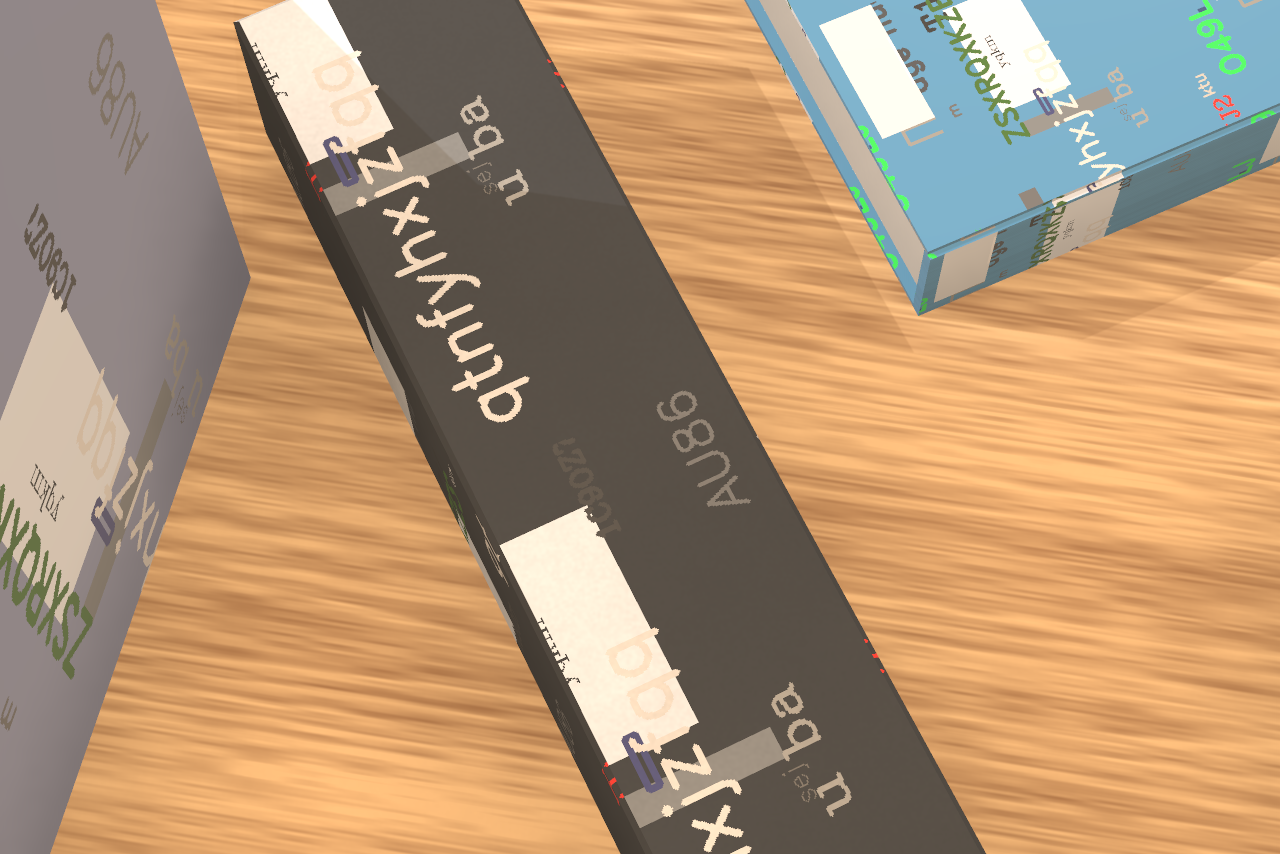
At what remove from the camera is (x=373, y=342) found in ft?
1.314

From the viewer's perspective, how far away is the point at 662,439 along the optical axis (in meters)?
0.363

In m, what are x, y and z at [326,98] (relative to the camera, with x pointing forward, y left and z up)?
(0.385, 0.047, 0.049)

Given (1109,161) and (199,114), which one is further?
(199,114)

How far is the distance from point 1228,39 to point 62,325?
0.622 feet

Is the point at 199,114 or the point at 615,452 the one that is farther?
the point at 199,114

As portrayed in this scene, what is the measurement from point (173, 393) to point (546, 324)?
0.195ft

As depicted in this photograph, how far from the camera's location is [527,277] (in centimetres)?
37.3

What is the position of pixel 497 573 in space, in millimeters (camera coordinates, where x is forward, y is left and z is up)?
(370, 21, -21)

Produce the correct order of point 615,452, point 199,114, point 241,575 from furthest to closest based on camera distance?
1. point 199,114
2. point 241,575
3. point 615,452

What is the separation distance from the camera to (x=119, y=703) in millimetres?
387

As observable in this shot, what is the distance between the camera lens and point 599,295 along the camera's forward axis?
372 mm

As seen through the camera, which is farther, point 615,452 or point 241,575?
point 241,575

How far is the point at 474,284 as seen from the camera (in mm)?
373

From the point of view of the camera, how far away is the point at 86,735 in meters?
0.382

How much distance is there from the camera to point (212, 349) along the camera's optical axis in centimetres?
40.1

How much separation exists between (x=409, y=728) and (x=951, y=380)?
10.1 centimetres

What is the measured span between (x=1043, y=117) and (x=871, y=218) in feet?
0.110

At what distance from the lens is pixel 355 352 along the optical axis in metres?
0.409

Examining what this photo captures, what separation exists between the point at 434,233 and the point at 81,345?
0.198 ft

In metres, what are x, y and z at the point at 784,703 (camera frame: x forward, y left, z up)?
(0.348, -0.020, -0.038)

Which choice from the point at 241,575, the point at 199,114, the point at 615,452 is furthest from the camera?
the point at 199,114
